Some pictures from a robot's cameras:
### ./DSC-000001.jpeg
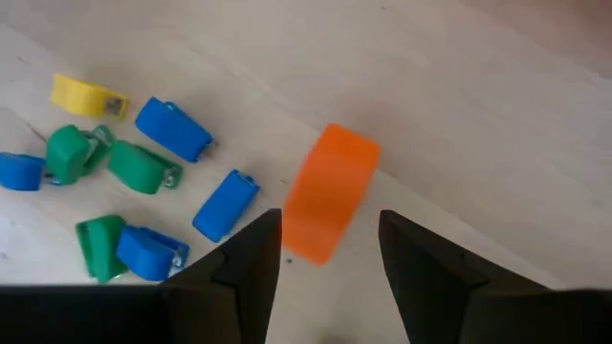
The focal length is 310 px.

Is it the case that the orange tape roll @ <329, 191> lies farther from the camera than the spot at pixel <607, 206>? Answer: nope
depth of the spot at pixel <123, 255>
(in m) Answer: approx. 0.177 metres
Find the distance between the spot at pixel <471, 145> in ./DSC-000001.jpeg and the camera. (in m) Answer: approx. 0.159 metres
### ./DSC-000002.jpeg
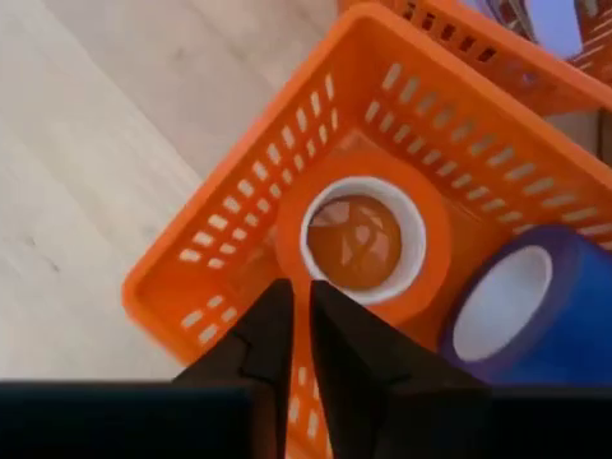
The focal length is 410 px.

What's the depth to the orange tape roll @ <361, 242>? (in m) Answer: approx. 0.169 metres
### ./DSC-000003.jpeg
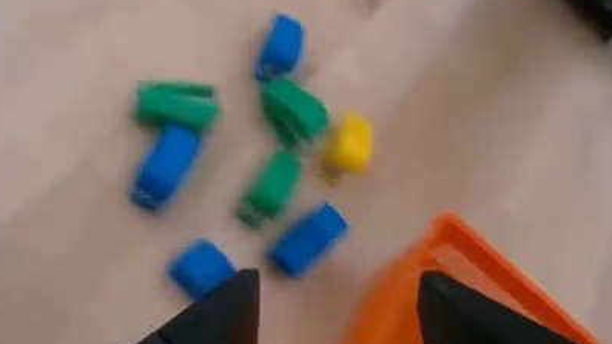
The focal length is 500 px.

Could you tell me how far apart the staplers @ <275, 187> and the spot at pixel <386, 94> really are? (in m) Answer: approx. 0.117 metres
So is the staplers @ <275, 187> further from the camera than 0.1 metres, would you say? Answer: yep
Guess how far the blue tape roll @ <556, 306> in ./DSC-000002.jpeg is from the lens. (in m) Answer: approx. 0.113 metres
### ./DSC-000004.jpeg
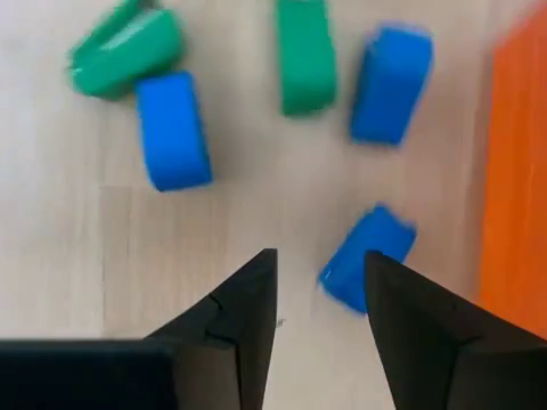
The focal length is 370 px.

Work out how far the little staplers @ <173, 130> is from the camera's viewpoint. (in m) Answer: approx. 0.117 metres
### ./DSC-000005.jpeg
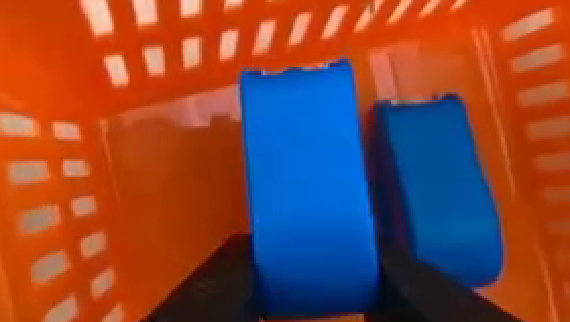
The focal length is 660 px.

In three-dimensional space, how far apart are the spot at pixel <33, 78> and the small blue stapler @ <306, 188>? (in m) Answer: approx. 0.044 metres
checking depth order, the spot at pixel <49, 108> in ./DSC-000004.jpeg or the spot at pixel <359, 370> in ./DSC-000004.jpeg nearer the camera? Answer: the spot at pixel <49, 108> in ./DSC-000004.jpeg
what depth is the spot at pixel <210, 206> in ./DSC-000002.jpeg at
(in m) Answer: approx. 0.117 metres
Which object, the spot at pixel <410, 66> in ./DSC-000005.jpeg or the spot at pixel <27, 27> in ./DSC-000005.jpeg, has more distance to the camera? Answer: the spot at pixel <410, 66> in ./DSC-000005.jpeg
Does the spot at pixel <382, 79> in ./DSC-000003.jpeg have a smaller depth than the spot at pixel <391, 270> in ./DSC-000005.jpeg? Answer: nope
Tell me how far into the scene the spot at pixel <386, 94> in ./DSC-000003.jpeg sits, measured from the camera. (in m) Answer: approx. 0.314 metres
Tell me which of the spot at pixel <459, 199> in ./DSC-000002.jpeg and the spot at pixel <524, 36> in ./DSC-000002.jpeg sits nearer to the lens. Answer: the spot at pixel <524, 36> in ./DSC-000002.jpeg
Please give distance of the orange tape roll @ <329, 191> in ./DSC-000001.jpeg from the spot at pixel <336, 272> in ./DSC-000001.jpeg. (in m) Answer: approx. 0.083 metres
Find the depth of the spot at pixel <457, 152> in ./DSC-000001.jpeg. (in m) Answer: approx. 0.160 metres
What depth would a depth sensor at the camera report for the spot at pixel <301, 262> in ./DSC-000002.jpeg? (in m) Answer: approx. 0.144 metres
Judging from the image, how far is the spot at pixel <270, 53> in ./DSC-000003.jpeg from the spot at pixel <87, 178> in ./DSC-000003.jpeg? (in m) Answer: approx. 0.110 metres
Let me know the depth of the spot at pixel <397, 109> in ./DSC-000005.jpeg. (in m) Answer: approx. 0.126 metres
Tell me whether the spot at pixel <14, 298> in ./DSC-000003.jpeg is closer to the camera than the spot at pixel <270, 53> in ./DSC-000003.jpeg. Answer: yep
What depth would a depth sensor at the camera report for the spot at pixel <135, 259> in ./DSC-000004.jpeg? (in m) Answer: approx. 0.144 metres
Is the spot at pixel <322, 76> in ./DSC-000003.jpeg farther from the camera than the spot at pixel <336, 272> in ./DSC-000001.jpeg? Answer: yep
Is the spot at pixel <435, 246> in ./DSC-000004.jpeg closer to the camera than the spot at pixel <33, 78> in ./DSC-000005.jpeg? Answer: nope
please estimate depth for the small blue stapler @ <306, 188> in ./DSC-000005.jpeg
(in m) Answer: approx. 0.092 metres
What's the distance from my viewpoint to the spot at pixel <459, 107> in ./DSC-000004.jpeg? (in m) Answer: approx. 0.140 metres
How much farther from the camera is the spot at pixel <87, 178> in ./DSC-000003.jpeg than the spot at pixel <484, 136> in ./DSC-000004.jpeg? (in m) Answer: 0.077 metres
